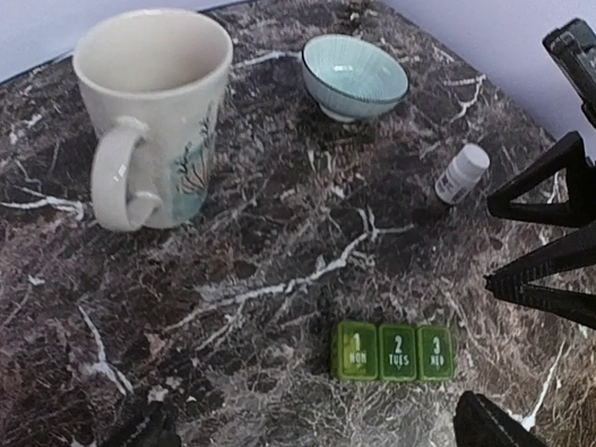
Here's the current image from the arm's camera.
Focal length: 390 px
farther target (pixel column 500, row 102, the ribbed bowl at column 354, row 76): pixel column 500, row 102
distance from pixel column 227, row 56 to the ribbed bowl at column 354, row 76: 0.240m
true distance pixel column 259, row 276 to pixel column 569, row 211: 0.227m
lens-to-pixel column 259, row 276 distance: 0.285m
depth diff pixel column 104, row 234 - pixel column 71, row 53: -0.108m
